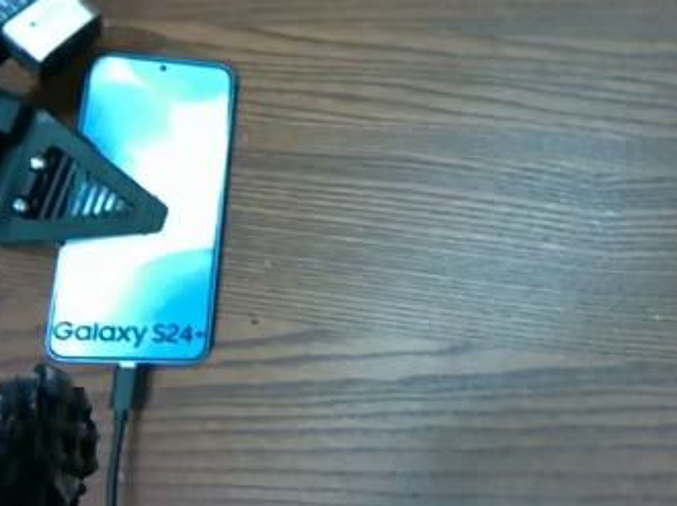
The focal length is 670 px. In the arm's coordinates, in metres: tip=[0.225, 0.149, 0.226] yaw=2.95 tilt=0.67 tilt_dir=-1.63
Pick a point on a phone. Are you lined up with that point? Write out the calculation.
Phone: pixel (134, 279)
Where the gripper would land if lowered straight down: (475, 345)
Error right in the image: about -0.170 m
Error up in the image: about 0.031 m
Image right, in the arm's axes = (cos(yaw), sin(yaw)) = (cos(2.95), sin(2.95)) = (-0.982, 0.190)
Image up, in the arm's axes = (-sin(yaw), cos(yaw)) = (-0.190, -0.982)
Move = error right * image right + error up * image up = -0.170 * (-0.982, 0.190) + 0.031 * (-0.190, -0.982) = (0.161, -0.063) m
New position = tip + move = (0.225, 0.149) + (0.161, -0.063) = (0.386, 0.086) m
Distance to move = sqrt(0.161^2 + (-0.063)^2) = 0.173 m
Lined up (within 0.02 m)? 0.173 >= 0.02, so no
